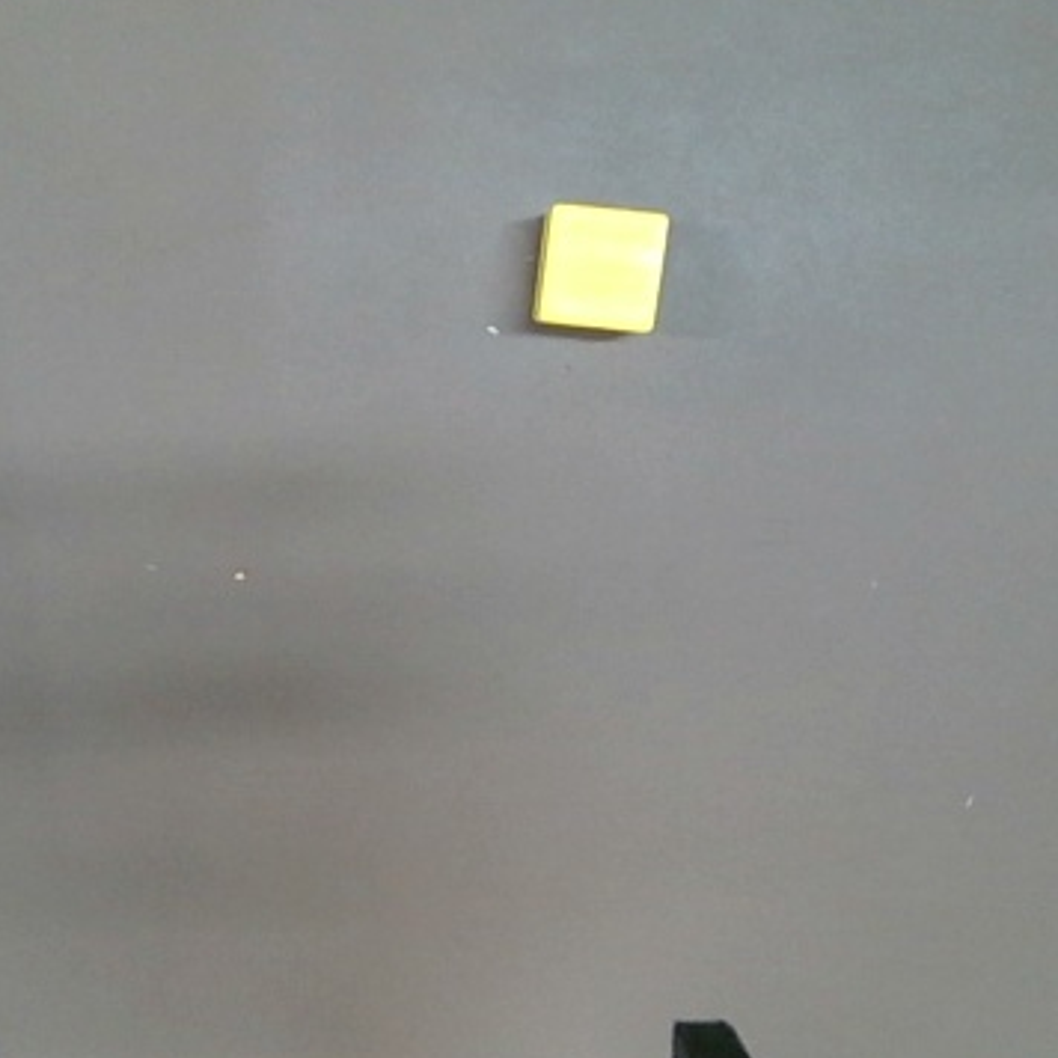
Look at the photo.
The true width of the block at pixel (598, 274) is 0.05 m.
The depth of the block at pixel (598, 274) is 0.50 m.
